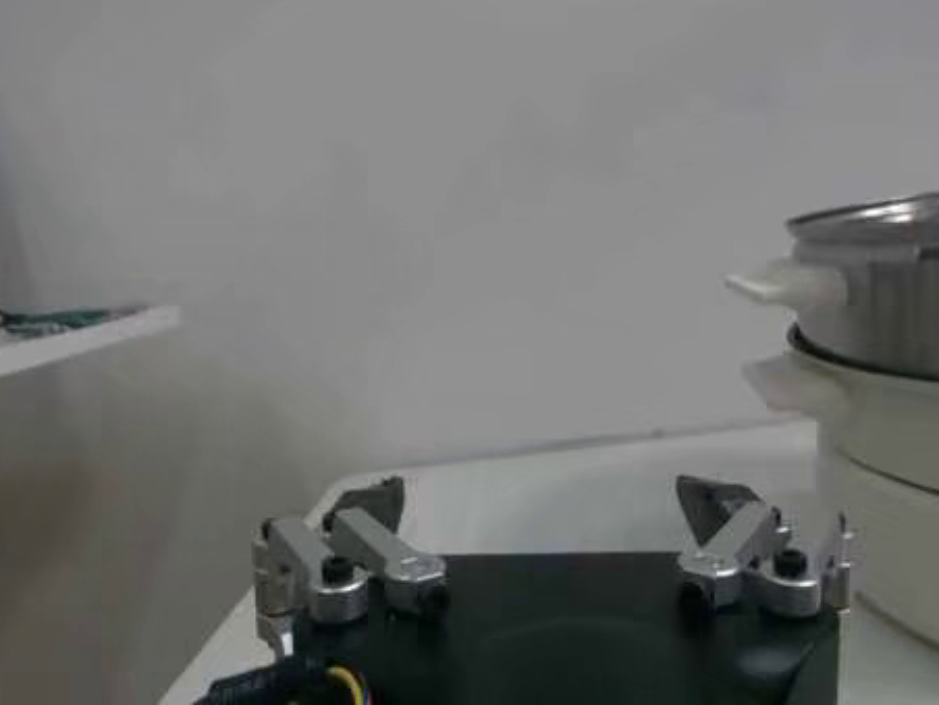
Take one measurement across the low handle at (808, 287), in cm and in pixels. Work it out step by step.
Real size ≈ 6.0 cm
Endpoints: (743, 274), (847, 296)
Size in the image = √((847 − 743)² + (296 − 274)²) = 106 px
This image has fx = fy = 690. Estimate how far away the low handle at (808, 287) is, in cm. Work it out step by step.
Distance from the camera = focal length × real size / size in the image = 690 × 6.0 / 106 = 39.1 cm
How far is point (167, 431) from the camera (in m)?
0.78
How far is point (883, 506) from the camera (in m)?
0.35
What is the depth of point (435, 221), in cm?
71.4
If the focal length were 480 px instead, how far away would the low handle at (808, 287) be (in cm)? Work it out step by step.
Distance from the camera = focal length × real size / size in the image = 480 × 6.0 / 106 = 27.2 cm
